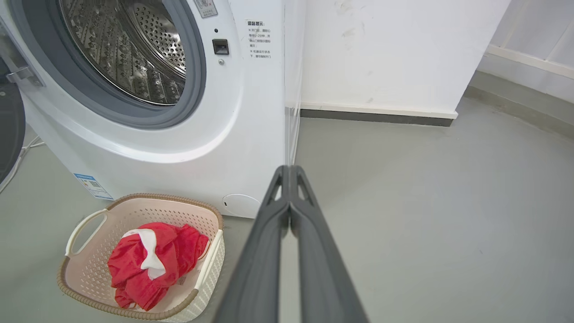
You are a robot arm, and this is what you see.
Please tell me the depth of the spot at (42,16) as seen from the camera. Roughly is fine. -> The distance between the camera and the spot at (42,16) comes out to 36 cm.
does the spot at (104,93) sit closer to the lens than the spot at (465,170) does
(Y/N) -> Y.
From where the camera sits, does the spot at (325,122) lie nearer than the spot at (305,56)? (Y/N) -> N.
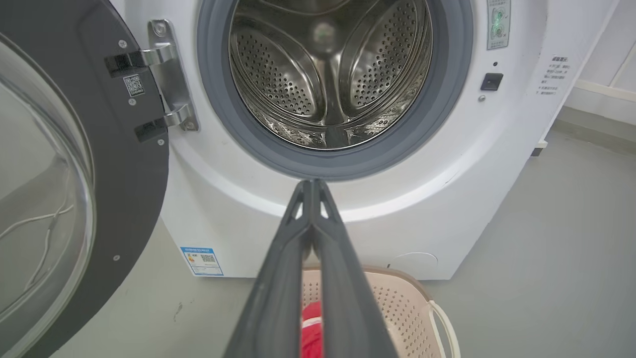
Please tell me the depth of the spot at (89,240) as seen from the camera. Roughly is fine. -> The distance between the camera and the spot at (89,240) comes out to 20 cm.
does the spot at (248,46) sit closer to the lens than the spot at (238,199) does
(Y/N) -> N.
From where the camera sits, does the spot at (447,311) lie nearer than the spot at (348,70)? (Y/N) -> Y.
